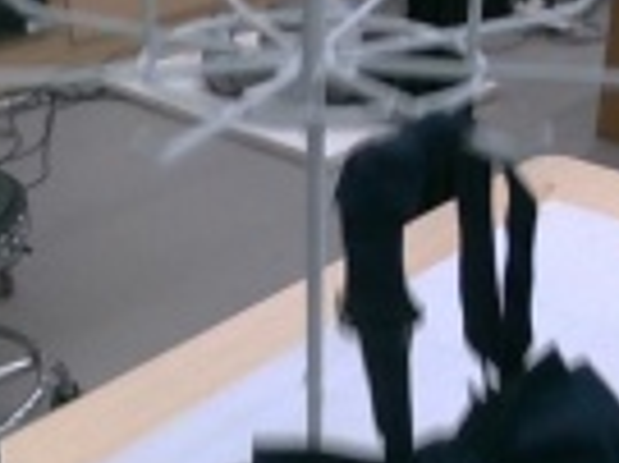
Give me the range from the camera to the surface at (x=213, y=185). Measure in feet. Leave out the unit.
7.5
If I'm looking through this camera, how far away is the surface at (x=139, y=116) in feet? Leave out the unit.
8.8
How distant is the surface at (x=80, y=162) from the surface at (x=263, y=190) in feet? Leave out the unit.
1.6
